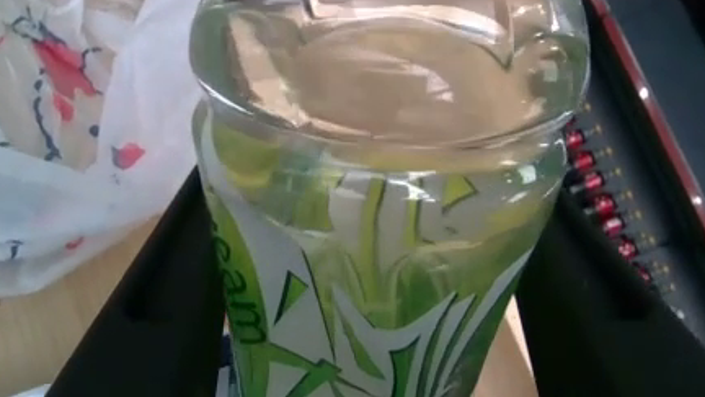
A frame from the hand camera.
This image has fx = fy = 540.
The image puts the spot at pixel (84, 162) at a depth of 28 centimetres.
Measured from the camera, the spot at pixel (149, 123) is 30 centimetres away.
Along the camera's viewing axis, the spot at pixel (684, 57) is 209 centimetres out.
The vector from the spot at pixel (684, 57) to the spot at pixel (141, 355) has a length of 248 centimetres.
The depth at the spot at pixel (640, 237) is 214 centimetres.
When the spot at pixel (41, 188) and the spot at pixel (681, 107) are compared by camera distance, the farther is the spot at pixel (681, 107).
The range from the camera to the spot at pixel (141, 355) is 7 centimetres.
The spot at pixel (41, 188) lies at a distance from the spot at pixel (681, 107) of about 237 centimetres.
